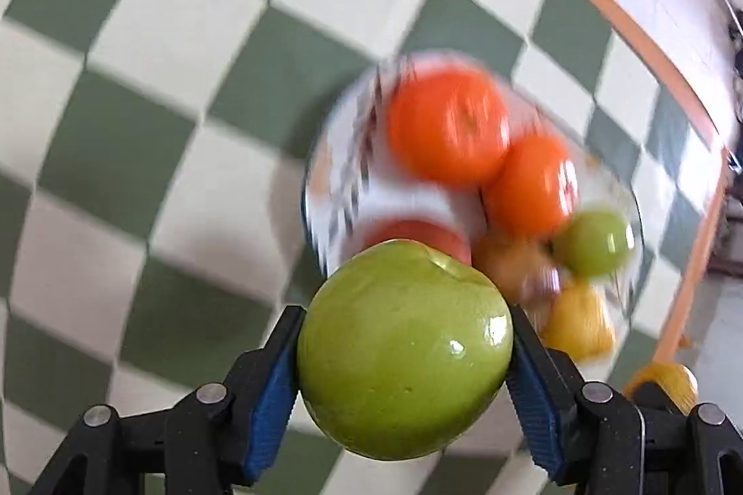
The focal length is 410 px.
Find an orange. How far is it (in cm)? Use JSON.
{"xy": [448, 118], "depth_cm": 18.5}
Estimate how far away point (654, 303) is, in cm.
36.6
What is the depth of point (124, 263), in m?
0.184
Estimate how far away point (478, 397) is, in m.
0.087
